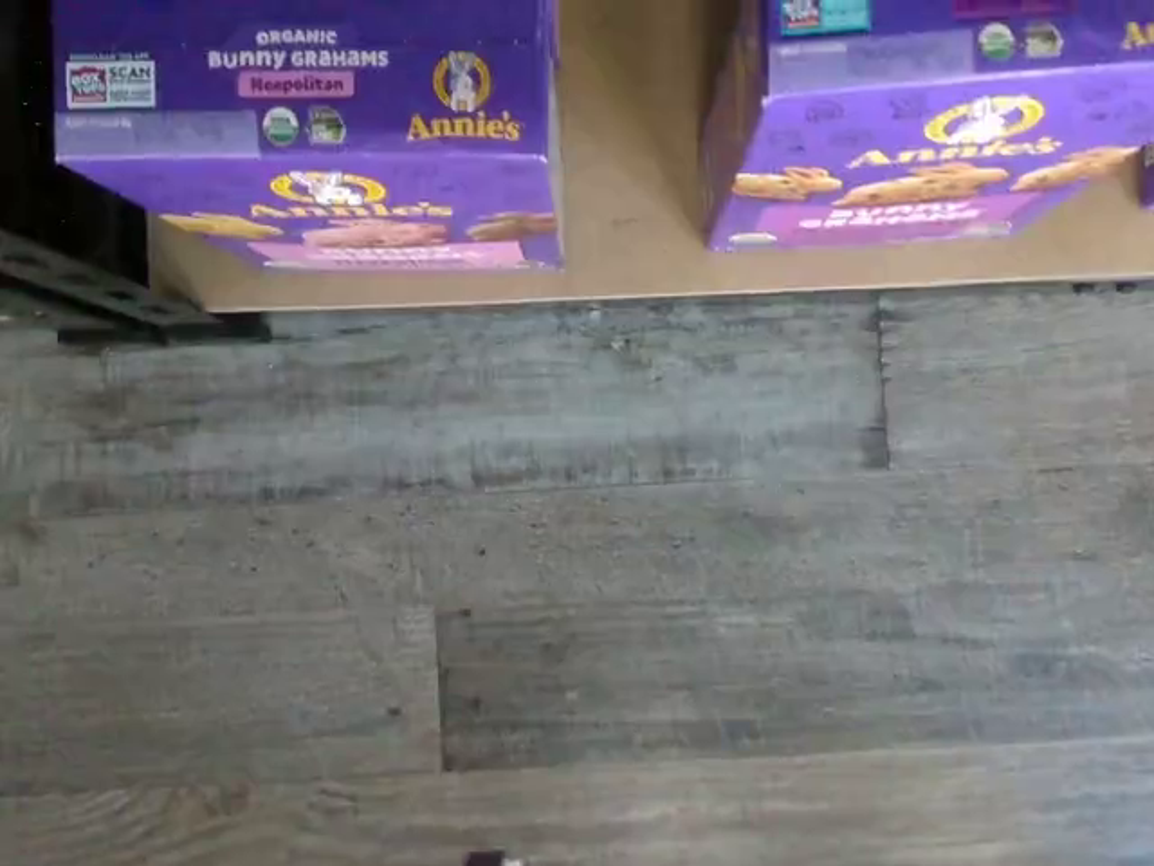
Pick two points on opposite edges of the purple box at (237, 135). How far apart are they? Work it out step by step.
Real size ≈ 13.7 cm
Opposite edges: (56, 135), (556, 135)
Size in pixels = 556 - 56 = 500 px
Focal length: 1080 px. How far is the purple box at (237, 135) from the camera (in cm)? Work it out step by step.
Distance from the camera = focal length · real size / size in pixels = 1080 · 13.7 / 500 = 29.6 cm
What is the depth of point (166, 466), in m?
0.573
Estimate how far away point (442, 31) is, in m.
0.301
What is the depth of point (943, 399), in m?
0.566
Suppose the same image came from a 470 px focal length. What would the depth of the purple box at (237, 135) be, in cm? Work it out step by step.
Distance from the camera = focal length · real size / size in pixels = 470 · 13.7 / 500 = 12.9 cm
